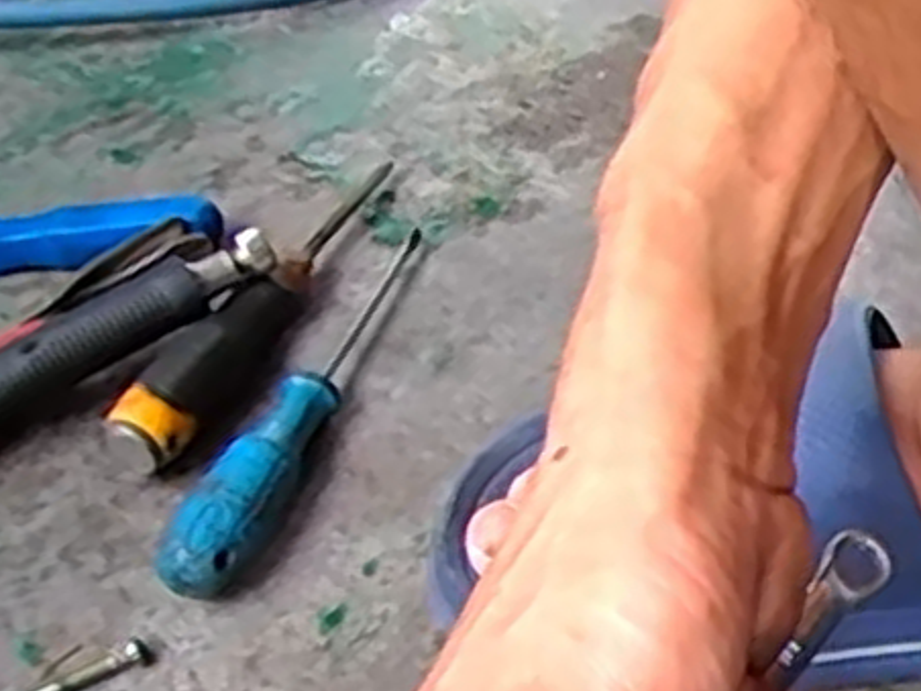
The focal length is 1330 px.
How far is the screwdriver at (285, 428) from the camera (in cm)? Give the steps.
Edge pixels: (422, 237), (156, 571)
Actual size across the view: about 16.0 cm
Size in the image = sqrt((422 - 156)^2 + (571 - 237)^2) = 427 px
Depth = focal length * actual size / size in the image = 1330 * 16.0 / 427 = 49.8 cm
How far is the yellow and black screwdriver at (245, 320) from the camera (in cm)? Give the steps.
Edge pixels: (115, 440), (392, 162)
Actual size across the view: about 15.9 cm
Size in the image = sqrt((392 - 115)^2 + (440 - 162)^2) = 392 px
Depth = focal length * actual size / size in the image = 1330 * 15.9 / 392 = 53.9 cm
